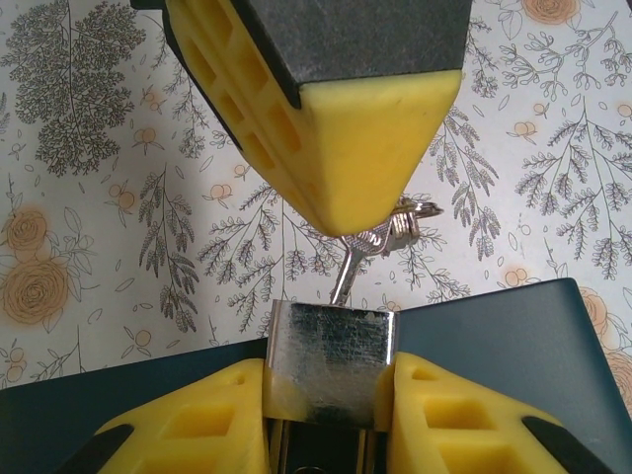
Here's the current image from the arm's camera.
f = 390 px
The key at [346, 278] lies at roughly 10 cm from the camera.
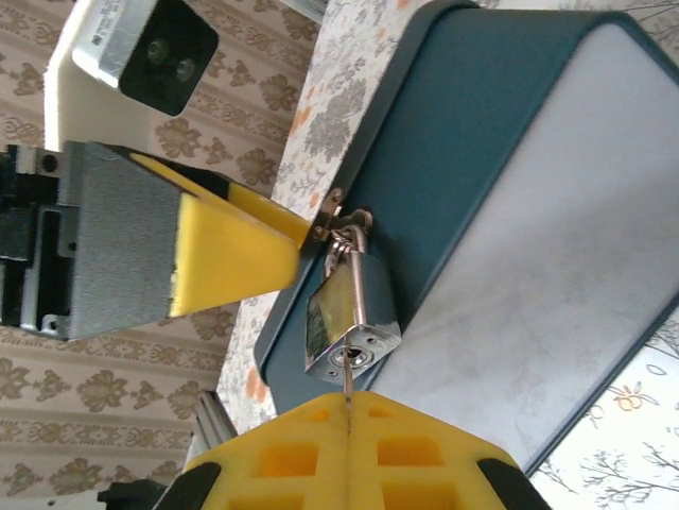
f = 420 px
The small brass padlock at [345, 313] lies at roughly 10 cm from the camera.
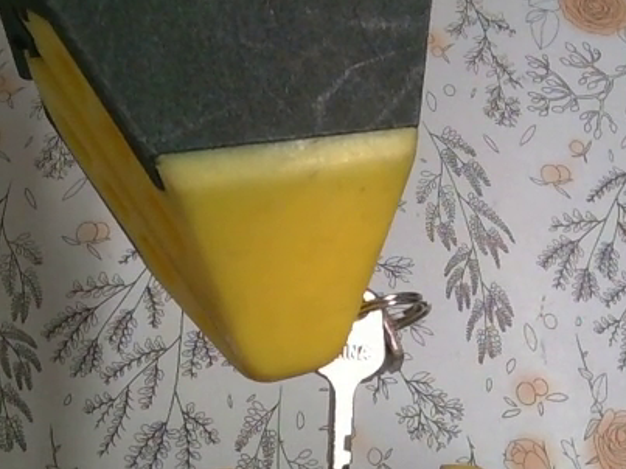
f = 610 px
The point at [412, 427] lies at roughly 22 cm from the camera.
